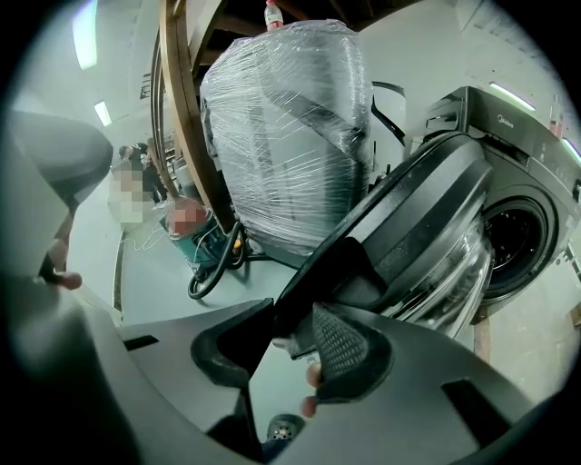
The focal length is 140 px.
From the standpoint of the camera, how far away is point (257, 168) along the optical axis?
471 mm

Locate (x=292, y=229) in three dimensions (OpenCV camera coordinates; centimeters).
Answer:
(-0.5, -2.1, 58.2)

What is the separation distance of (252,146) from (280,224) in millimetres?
330

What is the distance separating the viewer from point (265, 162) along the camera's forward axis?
0.438 metres

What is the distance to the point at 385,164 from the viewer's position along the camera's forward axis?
895mm

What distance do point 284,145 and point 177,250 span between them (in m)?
1.352

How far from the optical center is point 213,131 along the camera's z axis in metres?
0.469

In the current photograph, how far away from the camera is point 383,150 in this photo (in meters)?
0.839

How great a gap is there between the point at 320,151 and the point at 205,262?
89.2cm

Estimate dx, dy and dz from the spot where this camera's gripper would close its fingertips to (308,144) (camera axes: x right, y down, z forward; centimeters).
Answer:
(4.9, -31.3, 25.0)

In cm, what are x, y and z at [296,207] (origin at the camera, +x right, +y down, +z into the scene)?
(0.9, -10.0, 50.6)

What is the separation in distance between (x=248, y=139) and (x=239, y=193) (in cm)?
27.4

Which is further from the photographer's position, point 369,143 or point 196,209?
point 196,209

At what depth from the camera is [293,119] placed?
1.061ft

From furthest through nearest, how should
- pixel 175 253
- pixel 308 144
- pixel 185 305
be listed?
pixel 175 253 → pixel 185 305 → pixel 308 144

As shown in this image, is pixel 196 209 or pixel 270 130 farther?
pixel 196 209

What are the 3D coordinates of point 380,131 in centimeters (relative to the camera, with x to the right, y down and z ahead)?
(63.9, -75.8, 76.6)

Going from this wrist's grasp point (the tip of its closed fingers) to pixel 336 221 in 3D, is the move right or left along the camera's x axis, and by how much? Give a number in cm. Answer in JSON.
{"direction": "right", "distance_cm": 16.4}

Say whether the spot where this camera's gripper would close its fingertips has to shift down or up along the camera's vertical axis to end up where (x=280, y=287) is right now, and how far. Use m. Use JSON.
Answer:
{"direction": "down", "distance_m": 0.249}

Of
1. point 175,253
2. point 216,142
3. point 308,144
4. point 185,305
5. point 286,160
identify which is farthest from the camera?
point 175,253

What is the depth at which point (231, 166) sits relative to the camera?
1.758 ft

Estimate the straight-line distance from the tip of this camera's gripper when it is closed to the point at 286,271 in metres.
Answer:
0.735

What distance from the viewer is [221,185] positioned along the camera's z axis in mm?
964

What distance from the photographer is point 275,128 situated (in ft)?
1.163

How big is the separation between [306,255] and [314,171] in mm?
392

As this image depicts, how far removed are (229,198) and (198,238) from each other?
1.642ft

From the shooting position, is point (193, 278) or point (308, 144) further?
point (193, 278)
